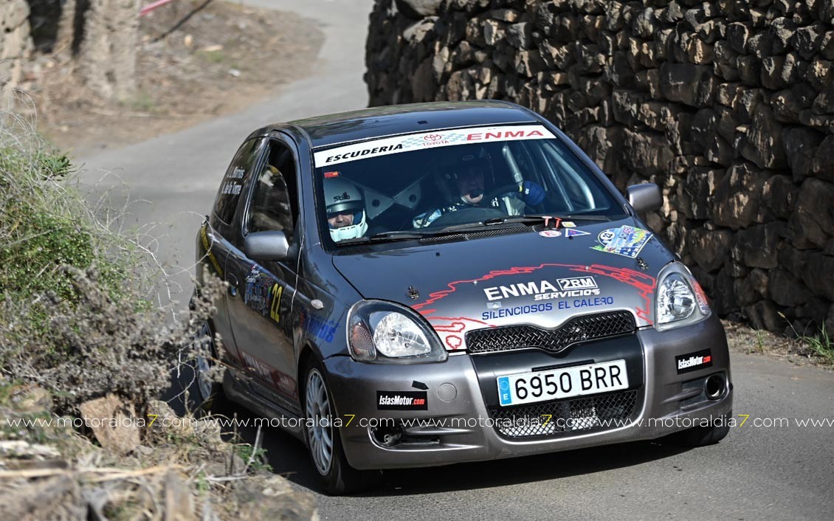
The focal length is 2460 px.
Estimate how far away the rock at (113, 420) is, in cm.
1092.2
